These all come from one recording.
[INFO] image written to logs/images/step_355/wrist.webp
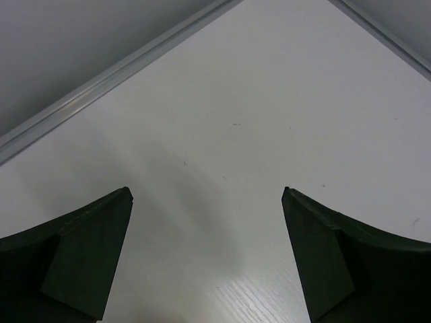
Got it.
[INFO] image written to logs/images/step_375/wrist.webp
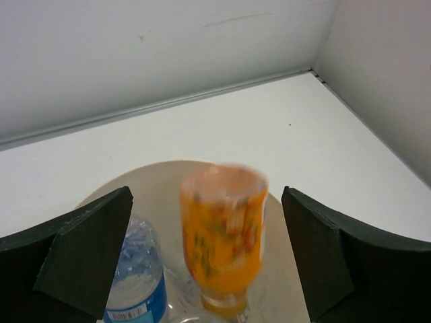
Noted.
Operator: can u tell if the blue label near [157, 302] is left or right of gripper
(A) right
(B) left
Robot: (B) left
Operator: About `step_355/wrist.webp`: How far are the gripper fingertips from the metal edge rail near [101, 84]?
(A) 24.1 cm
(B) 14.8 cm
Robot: (A) 24.1 cm
